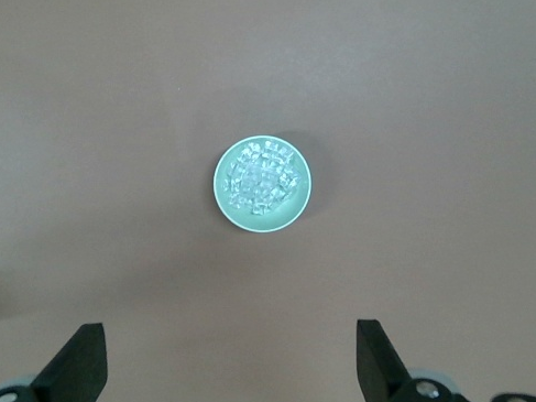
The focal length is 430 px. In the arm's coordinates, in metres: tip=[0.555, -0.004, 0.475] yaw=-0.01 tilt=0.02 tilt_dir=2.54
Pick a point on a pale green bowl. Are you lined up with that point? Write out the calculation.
Pale green bowl: pixel (231, 207)
Going straight down, the gripper lands at: (255, 182)
Error right in the picture ≈ -0.034 m
Error up in the picture ≈ -0.035 m
Picture right, in the arm's axes = (cos(yaw), sin(yaw)) = (cos(-0.01), sin(-0.01)) = (1.000, -0.010)
Picture up, in the arm's axes = (-sin(yaw), cos(yaw)) = (0.010, 1.000)
Move = error right × picture right + error up × picture up = -0.034 × (1.000, -0.010) + (-0.035) × (0.010, 1.000) = (-0.034, -0.035) m
Target = tip + move = (0.555, -0.004) + (-0.034, -0.035) = (0.521, -0.039) m
Distance to move = √((-0.034)² + (-0.035)²) = 0.049 m
Lined up (within 0.02 m)? 0.049 ≥ 0.02, so no
